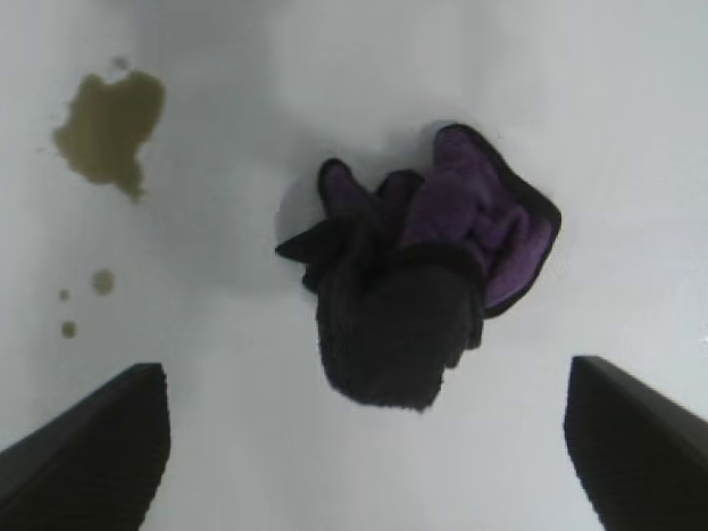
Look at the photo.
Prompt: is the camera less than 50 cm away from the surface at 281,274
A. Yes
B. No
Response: A.

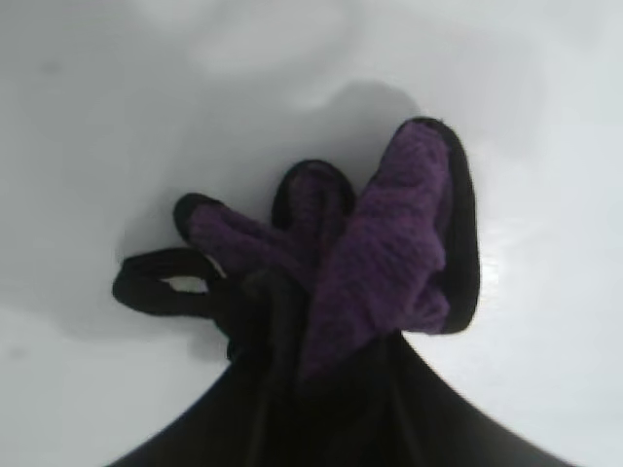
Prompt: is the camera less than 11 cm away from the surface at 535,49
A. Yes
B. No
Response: B.

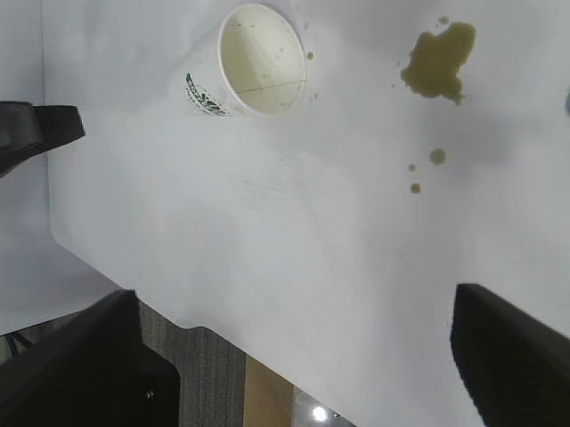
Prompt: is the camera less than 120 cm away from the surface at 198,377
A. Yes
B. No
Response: B.

